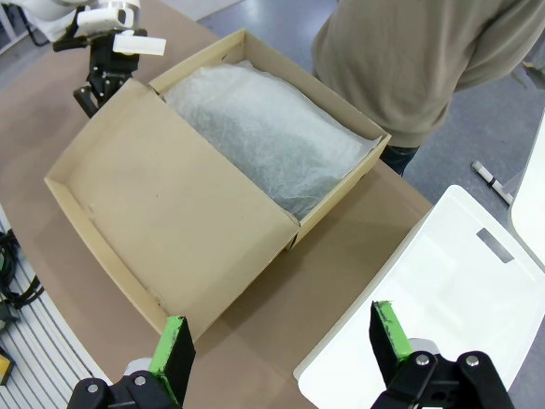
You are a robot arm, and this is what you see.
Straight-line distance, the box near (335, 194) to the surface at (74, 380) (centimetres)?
59.7 cm
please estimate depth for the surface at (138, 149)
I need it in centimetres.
47.5 cm
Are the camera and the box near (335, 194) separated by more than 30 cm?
Yes
